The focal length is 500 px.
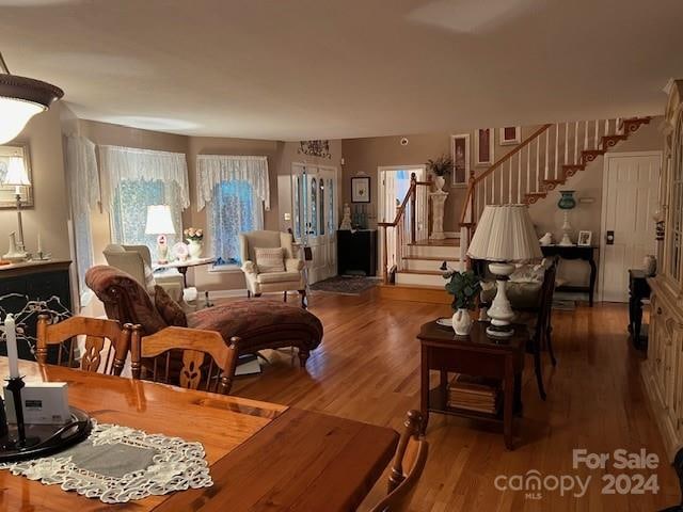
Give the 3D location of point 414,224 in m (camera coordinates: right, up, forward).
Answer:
(1.19, 0.51, 8.08)

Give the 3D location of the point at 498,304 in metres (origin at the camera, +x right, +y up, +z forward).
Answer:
(0.96, -0.30, 3.04)

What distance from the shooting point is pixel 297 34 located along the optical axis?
8.69 feet

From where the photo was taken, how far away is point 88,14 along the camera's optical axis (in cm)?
235

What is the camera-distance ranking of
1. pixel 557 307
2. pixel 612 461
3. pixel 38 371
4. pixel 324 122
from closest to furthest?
pixel 38 371
pixel 612 461
pixel 324 122
pixel 557 307

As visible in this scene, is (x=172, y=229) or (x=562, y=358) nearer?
(x=562, y=358)

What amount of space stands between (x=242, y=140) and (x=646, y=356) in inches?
227

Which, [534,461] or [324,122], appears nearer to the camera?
[534,461]

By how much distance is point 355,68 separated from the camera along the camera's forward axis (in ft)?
10.9

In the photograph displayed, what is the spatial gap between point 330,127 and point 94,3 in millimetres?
3884

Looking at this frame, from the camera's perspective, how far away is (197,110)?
4867 millimetres

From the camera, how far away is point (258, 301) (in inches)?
176

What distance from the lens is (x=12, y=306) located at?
3.64 metres

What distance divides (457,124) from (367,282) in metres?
3.64

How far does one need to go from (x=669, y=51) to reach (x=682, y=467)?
8.47 ft

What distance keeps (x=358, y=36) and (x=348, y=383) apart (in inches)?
100.0

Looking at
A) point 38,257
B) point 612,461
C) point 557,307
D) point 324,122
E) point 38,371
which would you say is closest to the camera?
point 38,371

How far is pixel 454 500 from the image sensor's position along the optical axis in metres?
2.37

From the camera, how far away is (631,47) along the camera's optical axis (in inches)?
113

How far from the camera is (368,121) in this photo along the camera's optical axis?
5477 mm

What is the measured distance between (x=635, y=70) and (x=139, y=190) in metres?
5.50

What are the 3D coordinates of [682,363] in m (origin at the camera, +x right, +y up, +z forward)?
(1.85, -0.58, 2.69)
